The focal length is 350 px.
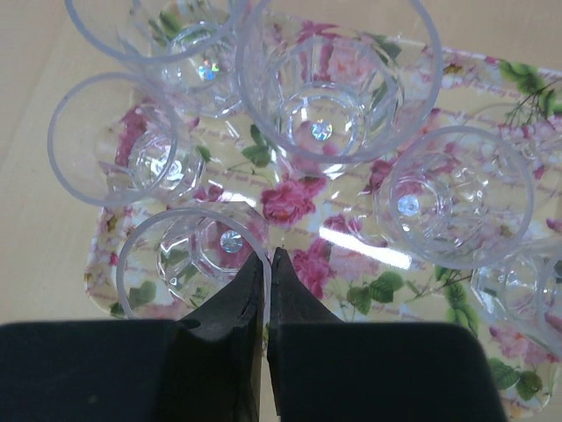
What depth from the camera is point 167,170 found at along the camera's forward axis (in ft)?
0.76

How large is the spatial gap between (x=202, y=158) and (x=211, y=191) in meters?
0.02

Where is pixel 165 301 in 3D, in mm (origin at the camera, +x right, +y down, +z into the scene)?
(-76, 58, 225)

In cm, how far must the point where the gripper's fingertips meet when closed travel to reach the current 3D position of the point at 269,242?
7.6

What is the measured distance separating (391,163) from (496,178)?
2.68 inches

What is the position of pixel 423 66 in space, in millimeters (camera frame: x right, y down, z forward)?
(93, -97, 227)

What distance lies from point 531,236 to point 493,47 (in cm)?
12.8

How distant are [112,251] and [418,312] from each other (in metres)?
0.20

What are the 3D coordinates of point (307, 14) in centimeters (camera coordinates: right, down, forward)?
(1.7, -13.6, 23.7)

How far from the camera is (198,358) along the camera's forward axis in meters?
0.04

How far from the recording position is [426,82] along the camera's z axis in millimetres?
228

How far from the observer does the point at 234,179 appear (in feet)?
0.75

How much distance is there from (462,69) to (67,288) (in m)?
0.30

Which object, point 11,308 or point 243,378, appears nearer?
point 243,378

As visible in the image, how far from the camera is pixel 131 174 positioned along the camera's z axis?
230 mm

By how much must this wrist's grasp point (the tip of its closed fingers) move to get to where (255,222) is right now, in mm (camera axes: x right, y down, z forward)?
(-12, -13, 76)

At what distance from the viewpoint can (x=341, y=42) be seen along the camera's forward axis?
0.756 feet

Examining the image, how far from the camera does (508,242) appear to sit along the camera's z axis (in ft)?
0.72

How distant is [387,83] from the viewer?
0.23 m

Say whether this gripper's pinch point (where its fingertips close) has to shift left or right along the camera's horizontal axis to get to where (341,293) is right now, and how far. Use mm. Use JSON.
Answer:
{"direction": "right", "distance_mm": 43}

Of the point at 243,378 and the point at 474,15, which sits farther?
the point at 474,15

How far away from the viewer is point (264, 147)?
0.23 meters

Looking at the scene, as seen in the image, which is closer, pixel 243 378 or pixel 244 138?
pixel 243 378

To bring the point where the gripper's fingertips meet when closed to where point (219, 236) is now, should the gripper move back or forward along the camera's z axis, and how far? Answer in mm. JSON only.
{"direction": "forward", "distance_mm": 75}

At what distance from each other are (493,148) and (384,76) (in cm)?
8.5
